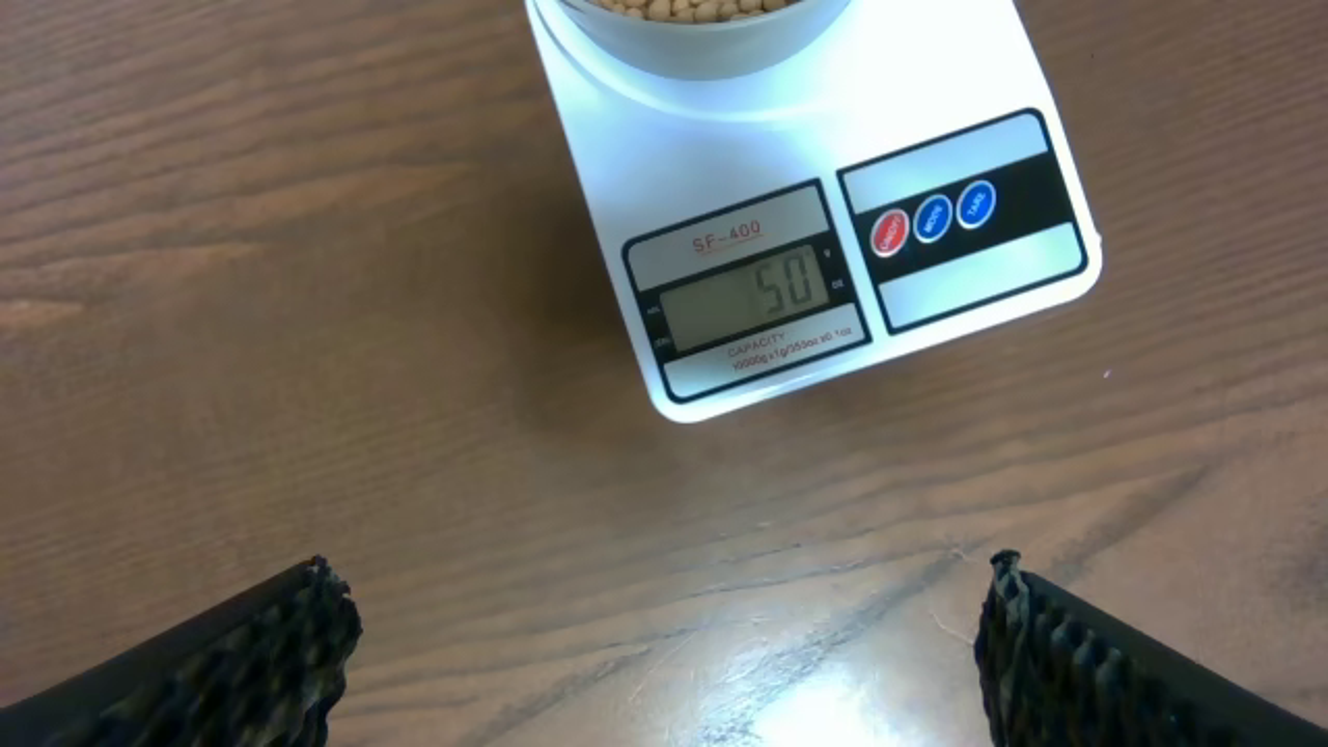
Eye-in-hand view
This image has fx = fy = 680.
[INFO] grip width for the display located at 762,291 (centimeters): 1.9
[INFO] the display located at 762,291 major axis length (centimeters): 5.1
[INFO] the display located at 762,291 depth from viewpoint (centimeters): 21.6
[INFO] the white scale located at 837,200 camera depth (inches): 8.5
